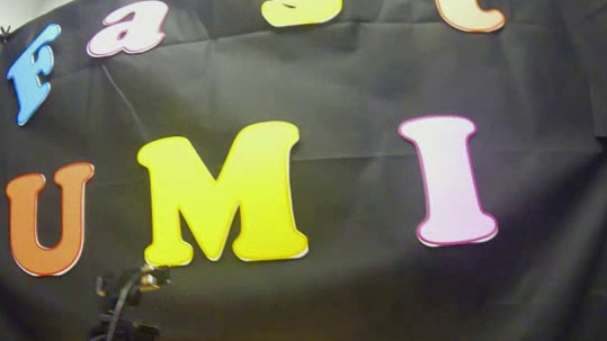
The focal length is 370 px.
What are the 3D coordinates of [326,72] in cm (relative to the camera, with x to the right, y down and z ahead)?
(5.0, -26.8, 83.5)

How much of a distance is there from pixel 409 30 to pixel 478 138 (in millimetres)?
359

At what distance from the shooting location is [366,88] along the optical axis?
816 mm

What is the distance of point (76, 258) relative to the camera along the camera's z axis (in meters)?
0.760

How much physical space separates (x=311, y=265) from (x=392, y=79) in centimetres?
51.7

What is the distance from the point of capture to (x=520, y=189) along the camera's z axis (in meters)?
0.717

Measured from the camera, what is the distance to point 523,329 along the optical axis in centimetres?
65.3

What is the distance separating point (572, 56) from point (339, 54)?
0.658 m

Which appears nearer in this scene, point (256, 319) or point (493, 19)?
point (256, 319)

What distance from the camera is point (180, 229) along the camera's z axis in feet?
2.530

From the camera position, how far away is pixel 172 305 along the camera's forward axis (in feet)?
2.383

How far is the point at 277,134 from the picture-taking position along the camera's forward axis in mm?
792

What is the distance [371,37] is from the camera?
2.781 feet

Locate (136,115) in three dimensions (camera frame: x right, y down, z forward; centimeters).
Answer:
(-41.5, -18.0, 84.6)

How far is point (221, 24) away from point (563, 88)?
2.980 ft

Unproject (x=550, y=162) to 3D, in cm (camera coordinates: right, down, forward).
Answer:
(57.7, -6.0, 72.1)

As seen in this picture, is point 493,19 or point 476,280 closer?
point 476,280

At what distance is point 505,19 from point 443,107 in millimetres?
416

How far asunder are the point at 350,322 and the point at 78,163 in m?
0.804

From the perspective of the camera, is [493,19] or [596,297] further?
[493,19]

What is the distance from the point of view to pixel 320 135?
79.3 cm
